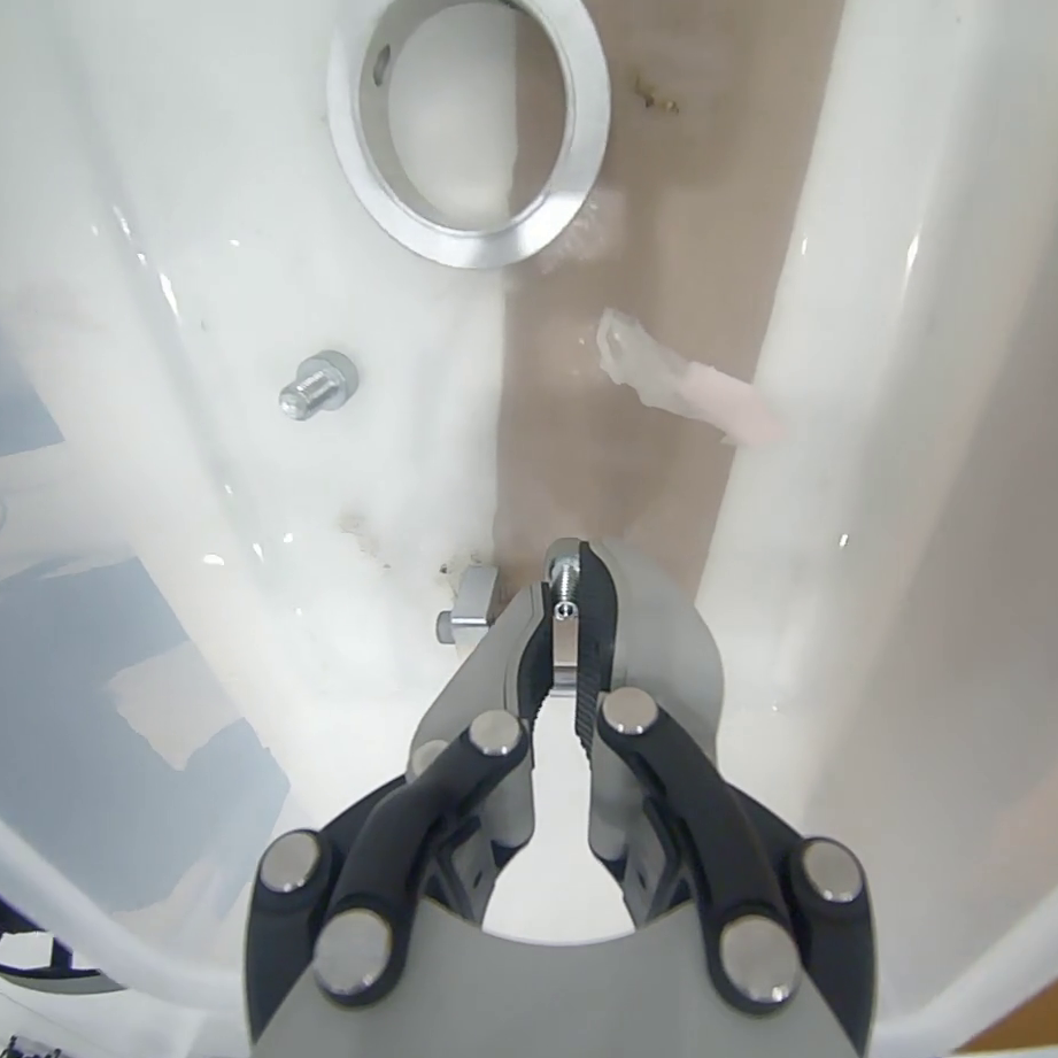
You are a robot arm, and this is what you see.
Q: Taking x to grow rightward, would the offset dx = x_centre - x_object for the short silver bolt at pixel [319, 384] be positive or negative?
A: positive
Q: To move the small threaded silver screw at pixel [562, 570] onto the spot of the short silver bolt at pixel [319, 384] by the shortest path, which way does it go in the image, left or right?
A: left
